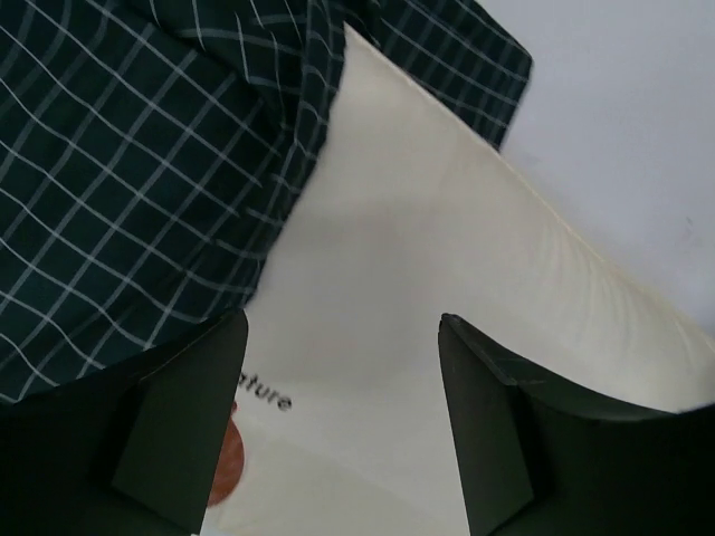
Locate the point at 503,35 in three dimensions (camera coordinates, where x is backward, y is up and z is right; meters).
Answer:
(-0.298, 0.158, 0.105)

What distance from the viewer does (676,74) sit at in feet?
1.095

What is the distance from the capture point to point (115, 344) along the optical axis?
190mm

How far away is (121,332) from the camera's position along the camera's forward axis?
19.1cm

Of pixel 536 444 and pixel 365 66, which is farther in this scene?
pixel 365 66

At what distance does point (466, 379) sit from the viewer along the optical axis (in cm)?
11.0

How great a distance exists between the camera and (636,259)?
36.1 cm

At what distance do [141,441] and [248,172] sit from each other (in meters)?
0.141

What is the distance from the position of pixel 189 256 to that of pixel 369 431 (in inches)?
5.81

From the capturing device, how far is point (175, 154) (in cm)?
18.9

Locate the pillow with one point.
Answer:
(447, 290)

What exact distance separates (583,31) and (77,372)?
37.8 centimetres

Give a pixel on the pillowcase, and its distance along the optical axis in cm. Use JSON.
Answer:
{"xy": [134, 168], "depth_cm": 18.7}

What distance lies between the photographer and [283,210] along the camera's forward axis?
20.0 cm

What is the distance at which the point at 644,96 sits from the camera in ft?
1.091

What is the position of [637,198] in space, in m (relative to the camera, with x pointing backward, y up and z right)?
(-0.349, 0.055, 0.232)

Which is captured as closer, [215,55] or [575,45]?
[215,55]

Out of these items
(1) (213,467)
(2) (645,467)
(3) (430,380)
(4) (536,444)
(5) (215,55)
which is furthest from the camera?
(3) (430,380)

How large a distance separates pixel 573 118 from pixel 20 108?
338 mm
